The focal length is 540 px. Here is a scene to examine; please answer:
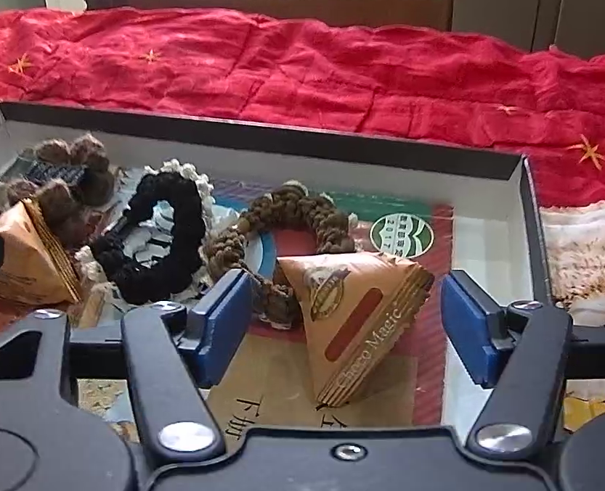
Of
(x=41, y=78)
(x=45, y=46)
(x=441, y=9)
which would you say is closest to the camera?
(x=41, y=78)

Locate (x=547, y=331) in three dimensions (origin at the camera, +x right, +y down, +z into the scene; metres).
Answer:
(0.041, 0.016, 0.084)

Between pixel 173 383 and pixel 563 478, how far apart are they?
52 mm

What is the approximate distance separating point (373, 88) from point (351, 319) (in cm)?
24.5

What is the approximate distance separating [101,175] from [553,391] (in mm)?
248

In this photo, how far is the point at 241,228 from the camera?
239 mm

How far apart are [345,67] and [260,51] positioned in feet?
0.23

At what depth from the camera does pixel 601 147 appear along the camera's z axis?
0.31 metres

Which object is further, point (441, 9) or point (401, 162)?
point (441, 9)

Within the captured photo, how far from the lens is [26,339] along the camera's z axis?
0.08 metres

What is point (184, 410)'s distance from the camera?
0.07m

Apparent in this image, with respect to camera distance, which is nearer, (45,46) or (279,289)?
(279,289)

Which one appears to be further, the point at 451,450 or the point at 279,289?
the point at 279,289

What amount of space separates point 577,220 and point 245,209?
0.566 ft

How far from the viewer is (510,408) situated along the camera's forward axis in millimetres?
65

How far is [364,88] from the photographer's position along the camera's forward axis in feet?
1.23

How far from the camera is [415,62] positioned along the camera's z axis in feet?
1.31

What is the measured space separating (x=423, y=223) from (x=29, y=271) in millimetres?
181

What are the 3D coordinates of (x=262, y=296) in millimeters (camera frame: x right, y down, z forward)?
(-16, 20, 211)

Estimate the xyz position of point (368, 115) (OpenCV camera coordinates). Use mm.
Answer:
(44, -86, 351)

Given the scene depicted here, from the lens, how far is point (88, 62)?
420 millimetres

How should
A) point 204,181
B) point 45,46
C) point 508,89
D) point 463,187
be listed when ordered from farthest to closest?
1. point 45,46
2. point 508,89
3. point 463,187
4. point 204,181

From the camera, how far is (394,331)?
0.17 m
